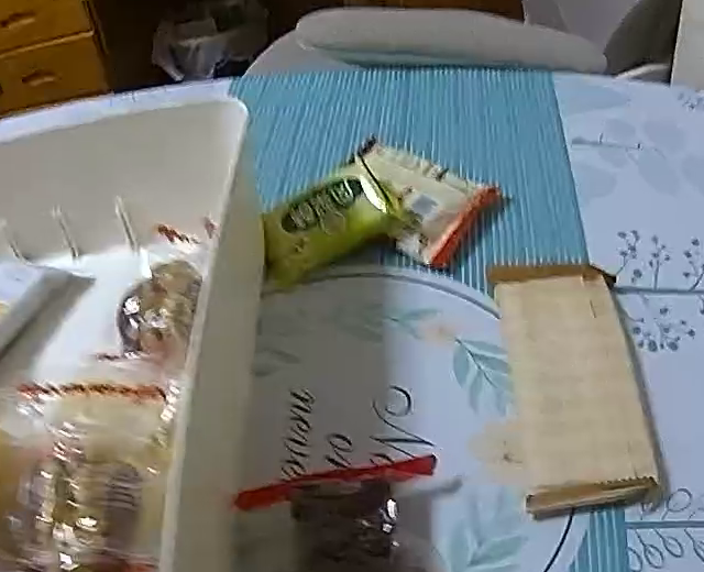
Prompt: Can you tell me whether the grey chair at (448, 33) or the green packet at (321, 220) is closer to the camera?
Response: green packet

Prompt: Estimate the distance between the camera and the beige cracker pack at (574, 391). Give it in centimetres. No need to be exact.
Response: 28

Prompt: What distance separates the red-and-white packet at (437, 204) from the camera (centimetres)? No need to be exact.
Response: 36

